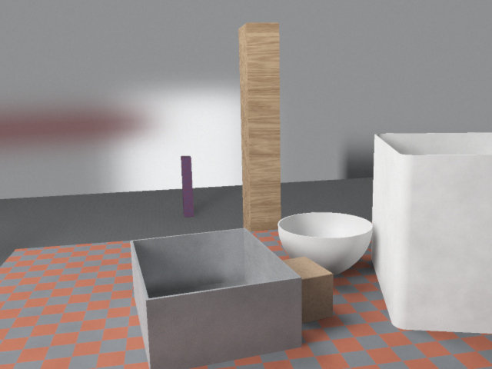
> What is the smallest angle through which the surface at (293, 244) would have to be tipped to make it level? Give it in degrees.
79
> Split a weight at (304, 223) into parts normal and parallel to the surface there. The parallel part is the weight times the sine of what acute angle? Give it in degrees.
79
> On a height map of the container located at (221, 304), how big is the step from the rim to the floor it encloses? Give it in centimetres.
9.2
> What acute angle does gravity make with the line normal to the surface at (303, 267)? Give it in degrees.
0
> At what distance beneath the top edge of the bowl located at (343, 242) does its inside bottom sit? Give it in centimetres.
8.2
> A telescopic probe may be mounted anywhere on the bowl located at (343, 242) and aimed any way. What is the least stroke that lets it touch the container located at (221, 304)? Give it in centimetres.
6.6
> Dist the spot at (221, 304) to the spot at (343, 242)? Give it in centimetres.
29.2
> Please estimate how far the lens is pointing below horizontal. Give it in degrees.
11
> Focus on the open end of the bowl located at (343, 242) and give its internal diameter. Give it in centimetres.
16.6
